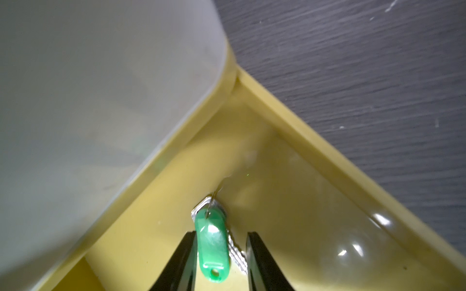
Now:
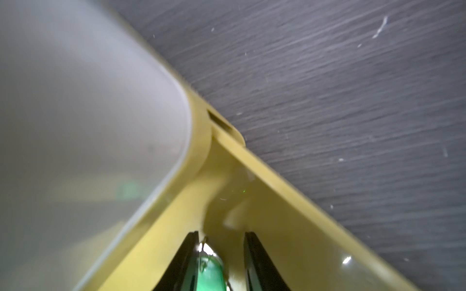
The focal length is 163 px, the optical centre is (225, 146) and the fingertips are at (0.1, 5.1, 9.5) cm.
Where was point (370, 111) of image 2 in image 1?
[374, 83]
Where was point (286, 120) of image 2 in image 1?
[294, 88]
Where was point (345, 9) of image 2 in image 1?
out of view
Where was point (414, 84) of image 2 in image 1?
[419, 59]
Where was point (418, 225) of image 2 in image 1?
[403, 187]
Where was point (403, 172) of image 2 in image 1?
[396, 140]
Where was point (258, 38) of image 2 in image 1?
[273, 6]
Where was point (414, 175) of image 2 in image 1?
[406, 143]
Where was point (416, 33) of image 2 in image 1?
[426, 8]
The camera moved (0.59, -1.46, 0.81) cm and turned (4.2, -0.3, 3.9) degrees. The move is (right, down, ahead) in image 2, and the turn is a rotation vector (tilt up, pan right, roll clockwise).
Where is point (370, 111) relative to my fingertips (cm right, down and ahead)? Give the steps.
In image 1: (374, 83)
Lens distortion: small, but non-square pixels can throw off triangulation
Estimated depth ≈ 8.4 cm
Right of the camera = (x − centre x) × depth ÷ focal length = (370 − 225) × 8.4 ÷ 163 = 7.5 cm
Down from the camera = (y − centre y) × depth ÷ focal length = (111 − 146) × 8.4 ÷ 163 = -1.8 cm
From the fingertips = (right, down, depth) − fingertips = (7.5, -1.8, 8.4) − (0.1, 5.1, 9.5) = (7.4, -6.9, -1.1) cm
Between the fingers? no
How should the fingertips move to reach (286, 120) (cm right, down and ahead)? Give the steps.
In image 1: (294, 88)
Lens distortion: small, but non-square pixels can throw off triangulation
Estimated depth ≈ 9.6 cm
Right of the camera = (x − centre x) × depth ÷ focal length = (286 − 225) × 9.6 ÷ 163 = 3.6 cm
Down from the camera = (y − centre y) × depth ÷ focal length = (120 − 146) × 9.6 ÷ 163 = -1.5 cm
From the fingertips = (right, down, depth) − fingertips = (3.6, -1.5, 9.6) − (0.1, 5.1, 9.5) = (3.5, -6.6, 0.1) cm
Between the fingers? no
